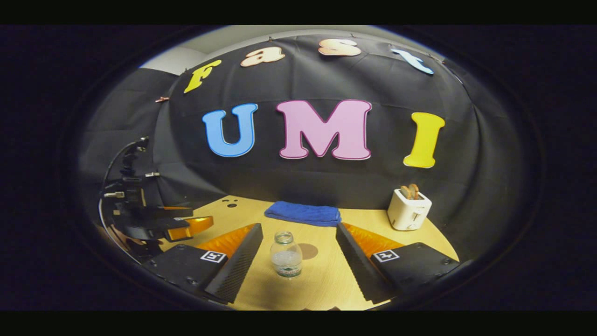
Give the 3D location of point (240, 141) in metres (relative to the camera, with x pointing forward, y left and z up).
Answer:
(0.592, 0.268, 0.200)

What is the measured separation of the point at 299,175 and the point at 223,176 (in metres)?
0.421

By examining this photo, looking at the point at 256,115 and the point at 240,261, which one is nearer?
the point at 240,261

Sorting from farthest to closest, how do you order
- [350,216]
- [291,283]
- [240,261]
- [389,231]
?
1. [350,216]
2. [389,231]
3. [291,283]
4. [240,261]

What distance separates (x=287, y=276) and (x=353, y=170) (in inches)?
20.26

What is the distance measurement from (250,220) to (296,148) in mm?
415

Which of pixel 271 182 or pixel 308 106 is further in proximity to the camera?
pixel 271 182

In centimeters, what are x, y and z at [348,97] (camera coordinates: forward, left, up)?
(41.5, -18.7, 35.0)

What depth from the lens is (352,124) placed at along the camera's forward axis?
471mm

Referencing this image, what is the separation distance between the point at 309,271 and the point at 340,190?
43.6cm

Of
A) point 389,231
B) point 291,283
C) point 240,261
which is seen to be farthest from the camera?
point 389,231

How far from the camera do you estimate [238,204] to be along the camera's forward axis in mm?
726

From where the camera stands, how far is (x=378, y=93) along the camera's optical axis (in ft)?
1.207

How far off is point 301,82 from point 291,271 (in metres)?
0.674

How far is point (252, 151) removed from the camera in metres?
0.617

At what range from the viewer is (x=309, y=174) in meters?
0.628

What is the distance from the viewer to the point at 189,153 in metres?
0.560

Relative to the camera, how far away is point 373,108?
0.413 meters

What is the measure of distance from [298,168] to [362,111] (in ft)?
1.278

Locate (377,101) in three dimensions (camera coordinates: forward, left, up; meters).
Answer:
(0.392, -0.305, 0.340)

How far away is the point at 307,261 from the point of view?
36.7cm

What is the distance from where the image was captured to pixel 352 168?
0.572 metres
